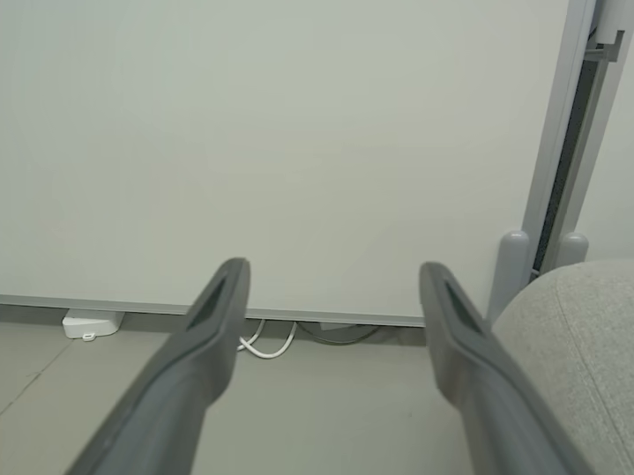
What's the depth of the white partition panel near x=219, y=114 in this frame?
A) 577 mm B) 1245 mm
A
Distance of point x=19, y=169 from camera < 300 mm?
A) Yes B) No
B
Please compare point x=212, y=186 and point x=476, y=364 and say which is nearer to the camera.
A) point x=476, y=364 B) point x=212, y=186
A
So which is further, point x=156, y=181 or point x=558, y=26?
A) point x=156, y=181 B) point x=558, y=26
A
What's the distance from my viewpoint to point x=608, y=151?
A) 982 mm B) 529 mm C) 285 mm D) 1824 mm
B
Estimate the camera's range to point x=524, y=324.
A) 590 mm B) 1950 mm C) 1073 mm D) 325 mm
D
If you stretched a string from the white partition panel near x=219, y=114 straight to point x=212, y=186, how long would it be?
A) 105 mm B) 148 mm C) 74 mm
A
